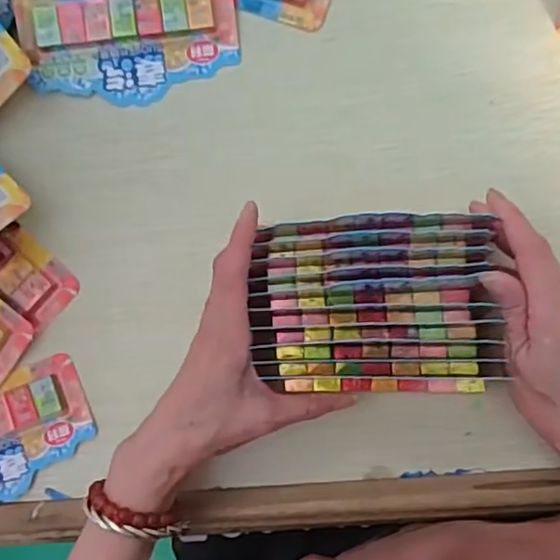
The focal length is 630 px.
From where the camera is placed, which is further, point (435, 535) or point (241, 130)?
point (241, 130)

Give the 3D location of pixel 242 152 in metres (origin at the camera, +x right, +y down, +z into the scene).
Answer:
(-0.025, -0.085, 0.434)

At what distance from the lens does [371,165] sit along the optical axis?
42.6 cm

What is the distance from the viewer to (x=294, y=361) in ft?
1.245

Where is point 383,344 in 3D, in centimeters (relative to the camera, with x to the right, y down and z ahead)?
(6.3, 4.0, 37.7)

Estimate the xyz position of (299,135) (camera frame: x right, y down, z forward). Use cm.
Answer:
(1.3, -9.6, 43.1)

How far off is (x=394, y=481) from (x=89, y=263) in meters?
0.252

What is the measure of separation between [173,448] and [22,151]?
23.4cm

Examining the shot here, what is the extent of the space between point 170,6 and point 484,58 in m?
0.209

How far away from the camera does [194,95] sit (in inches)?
17.28

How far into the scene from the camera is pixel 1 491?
421 millimetres

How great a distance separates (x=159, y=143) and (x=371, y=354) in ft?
0.669

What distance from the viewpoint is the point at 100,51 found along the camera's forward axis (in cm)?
43.9

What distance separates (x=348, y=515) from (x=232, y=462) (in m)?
0.083

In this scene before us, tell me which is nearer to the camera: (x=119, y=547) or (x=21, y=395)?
(x=119, y=547)

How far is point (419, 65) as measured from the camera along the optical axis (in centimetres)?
42.9

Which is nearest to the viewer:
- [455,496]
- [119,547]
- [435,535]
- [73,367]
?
[435,535]

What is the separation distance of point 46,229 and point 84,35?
13.1 cm

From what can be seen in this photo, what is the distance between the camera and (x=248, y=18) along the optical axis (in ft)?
1.432

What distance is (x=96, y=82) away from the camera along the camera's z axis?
0.442m

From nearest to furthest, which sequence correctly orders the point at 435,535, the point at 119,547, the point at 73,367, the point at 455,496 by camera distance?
the point at 435,535
the point at 119,547
the point at 455,496
the point at 73,367

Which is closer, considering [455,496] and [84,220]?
[455,496]

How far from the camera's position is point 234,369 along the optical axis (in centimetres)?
36.2
